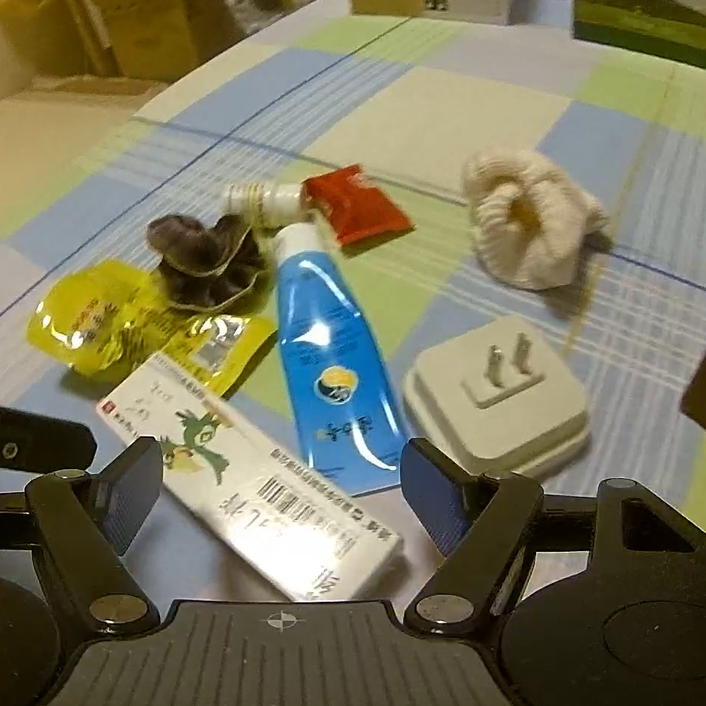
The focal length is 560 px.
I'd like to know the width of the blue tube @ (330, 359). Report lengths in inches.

1.7 in

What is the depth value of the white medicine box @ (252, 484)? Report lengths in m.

0.183 m

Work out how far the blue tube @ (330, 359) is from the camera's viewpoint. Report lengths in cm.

24.2 cm

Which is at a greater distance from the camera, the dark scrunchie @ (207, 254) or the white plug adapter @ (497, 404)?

the dark scrunchie

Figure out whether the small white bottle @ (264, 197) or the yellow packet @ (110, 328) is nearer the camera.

the yellow packet

